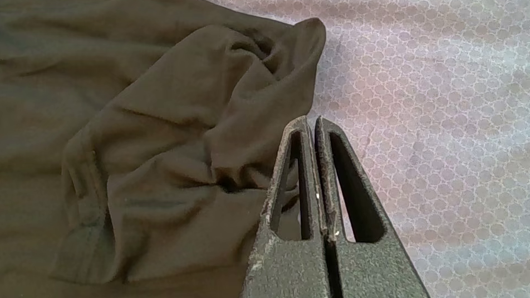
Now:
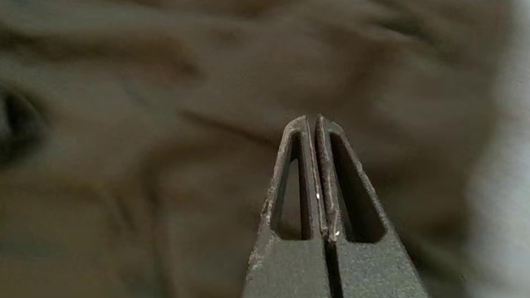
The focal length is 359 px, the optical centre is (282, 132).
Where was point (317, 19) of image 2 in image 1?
[199, 43]
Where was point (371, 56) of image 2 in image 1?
[230, 65]
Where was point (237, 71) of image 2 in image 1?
[148, 78]
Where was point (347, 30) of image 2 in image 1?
[216, 50]
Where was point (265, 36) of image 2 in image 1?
[166, 55]
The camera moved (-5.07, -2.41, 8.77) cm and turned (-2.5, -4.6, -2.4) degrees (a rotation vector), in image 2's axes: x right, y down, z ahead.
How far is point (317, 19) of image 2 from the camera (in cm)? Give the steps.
Match in image 1: (199, 43)
Lens distortion: small
With the camera's turn undone = (199, 43) rotated by (2.5, 4.6, 2.4) degrees = (232, 25)
Parallax in x = 232 - 317 = -85 px
Pixels from centre = 232 - 282 = -50 px
Depth = (focal length * move right - pixels from centre * move ahead) / parallax = (359 * (-5.07) - (-50) * 8.77) / (-85) = (-1820.13 - (-438.5)) / (-85) = -1381.63 / (-85) = 16.3 cm
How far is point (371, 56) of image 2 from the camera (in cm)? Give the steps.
Match in image 1: (230, 65)
Lens distortion: small
With the camera's turn undone = (230, 65) rotated by (2.5, 4.6, 2.4) degrees = (262, 48)
Parallax in x = 262 - 371 = -109 px
Pixels from centre = 262 - 282 = -20 px
Depth = (focal length * move right - pixels from centre * move ahead) / parallax = (359 * (-5.07) - (-20) * 8.77) / (-109) = (-1820.13 - (-175.4)) / (-109) = -1644.73 / (-109) = 15.1 cm
